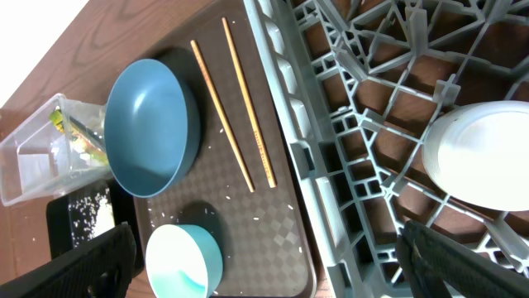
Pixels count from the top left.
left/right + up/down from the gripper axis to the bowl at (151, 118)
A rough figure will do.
You'd move 19 centimeters left and 7 centimeters down.
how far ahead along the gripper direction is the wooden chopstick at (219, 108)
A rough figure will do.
Still 29 centimeters.
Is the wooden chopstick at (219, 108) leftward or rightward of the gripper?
Left!
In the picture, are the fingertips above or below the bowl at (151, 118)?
In the picture, the fingertips are below the bowl at (151, 118).
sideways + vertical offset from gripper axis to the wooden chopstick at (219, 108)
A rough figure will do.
Shift 6 centimeters left and 3 centimeters down.
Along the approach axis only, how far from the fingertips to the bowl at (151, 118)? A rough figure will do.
The bowl at (151, 118): 35 centimeters.
